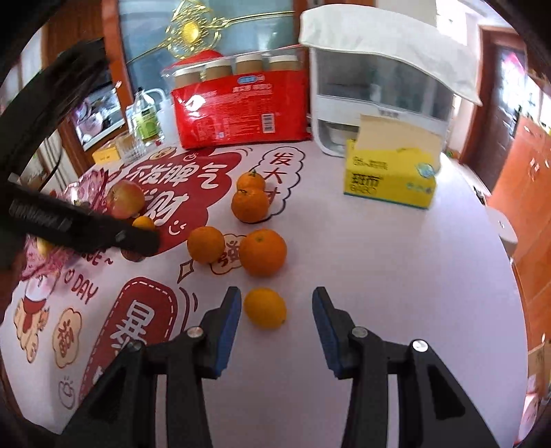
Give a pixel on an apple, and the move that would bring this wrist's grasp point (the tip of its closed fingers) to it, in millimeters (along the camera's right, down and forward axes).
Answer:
(126, 199), offset (-227, -94, 126)

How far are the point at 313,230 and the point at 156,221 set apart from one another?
0.225 meters

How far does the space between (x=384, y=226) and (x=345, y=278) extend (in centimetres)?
9.5

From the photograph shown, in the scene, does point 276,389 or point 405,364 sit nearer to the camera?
point 405,364

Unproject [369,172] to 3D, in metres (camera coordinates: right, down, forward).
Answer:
(0.119, -0.083, 0.241)

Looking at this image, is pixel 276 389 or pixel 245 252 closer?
pixel 276 389

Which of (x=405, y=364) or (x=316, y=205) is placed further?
(x=316, y=205)

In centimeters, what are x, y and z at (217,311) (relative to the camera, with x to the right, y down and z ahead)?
(-2.9, 3.6, 9.5)

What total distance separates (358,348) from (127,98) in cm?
91.7

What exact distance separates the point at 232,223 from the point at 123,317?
17.7 cm

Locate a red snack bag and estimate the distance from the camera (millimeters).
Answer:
[241,114], 364 millimeters

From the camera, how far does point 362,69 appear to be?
22.4 cm

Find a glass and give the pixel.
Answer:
(131, 147)

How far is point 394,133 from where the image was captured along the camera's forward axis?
242 millimetres

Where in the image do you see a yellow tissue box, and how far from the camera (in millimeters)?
[391, 172], 232 millimeters

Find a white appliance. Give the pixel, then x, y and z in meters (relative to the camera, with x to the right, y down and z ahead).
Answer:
[382, 90], at (0.167, -0.230, 0.238)

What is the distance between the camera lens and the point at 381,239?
22.4 cm

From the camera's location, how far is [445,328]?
142 mm

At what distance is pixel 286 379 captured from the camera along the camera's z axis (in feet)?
0.454

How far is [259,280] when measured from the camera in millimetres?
202

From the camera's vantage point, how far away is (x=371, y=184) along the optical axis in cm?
25.3

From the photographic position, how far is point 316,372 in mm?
140
